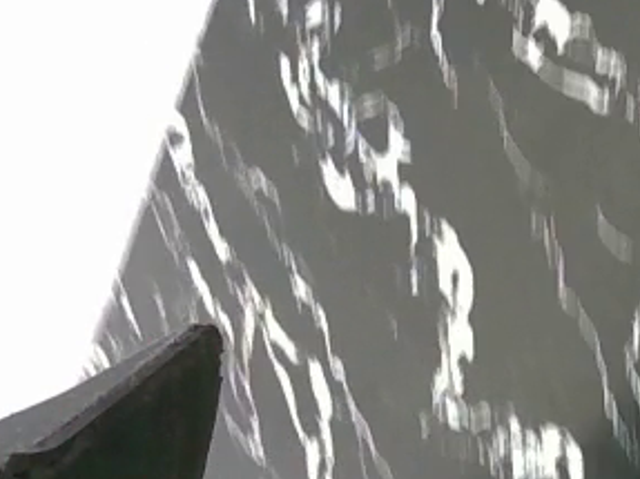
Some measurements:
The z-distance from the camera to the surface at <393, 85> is 31.6 centimetres.
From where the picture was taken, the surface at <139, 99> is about 47.0 centimetres away.
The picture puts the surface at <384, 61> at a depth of 32.0 centimetres.
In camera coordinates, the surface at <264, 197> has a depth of 40.6 centimetres.
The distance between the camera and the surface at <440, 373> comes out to 30.6 centimetres.
